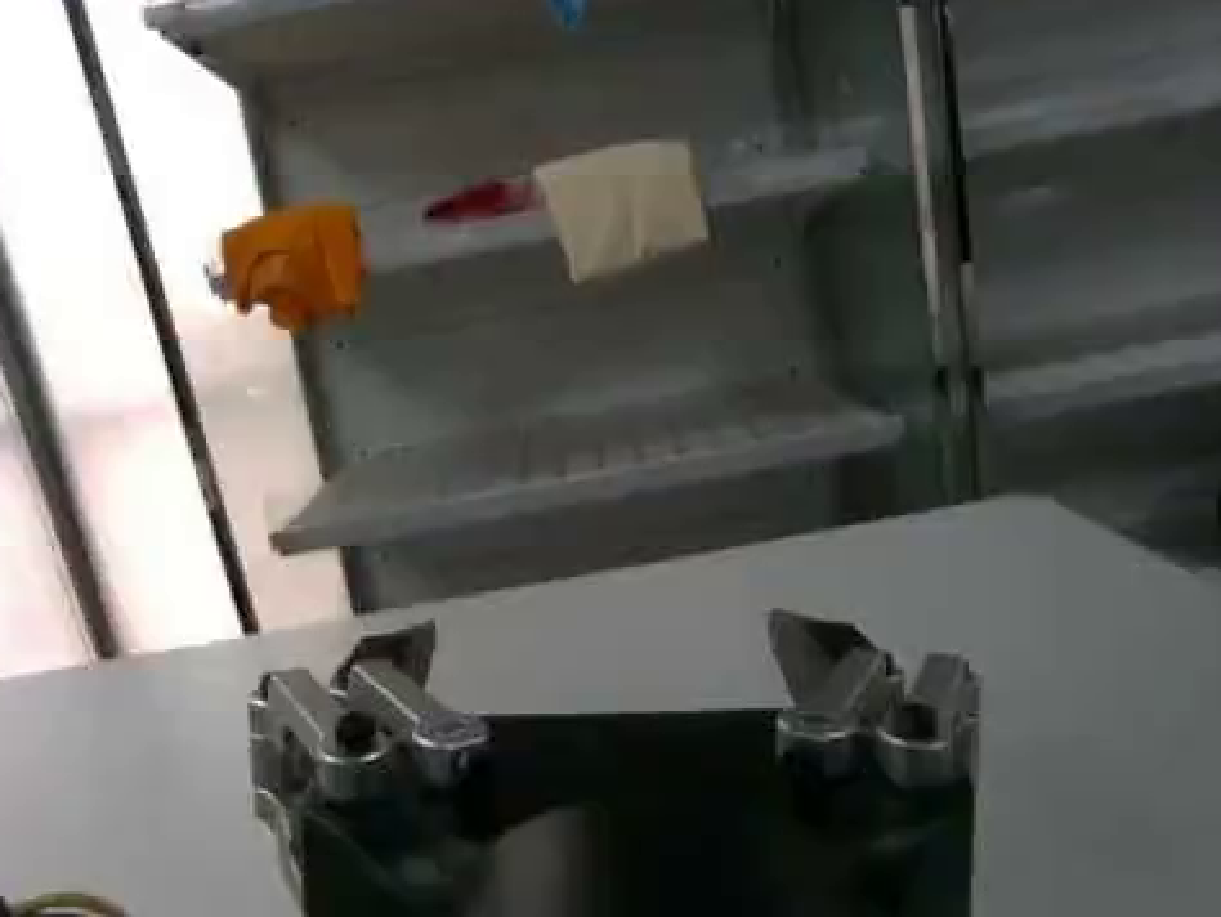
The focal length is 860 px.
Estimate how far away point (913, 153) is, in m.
1.02
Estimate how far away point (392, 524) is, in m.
1.21
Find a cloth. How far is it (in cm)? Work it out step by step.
Position in the image: (619, 191)
Edges: (556, 226), (695, 179)
Size in the image = sqrt((695 - 556)^2 + (226 - 179)^2) = 147 px
Physical size: about 19.3 cm
Distance from the camera = focal length * physical size / size in the image = 860 * 19.3 / 147 = 112.9 cm
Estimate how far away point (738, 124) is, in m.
1.49
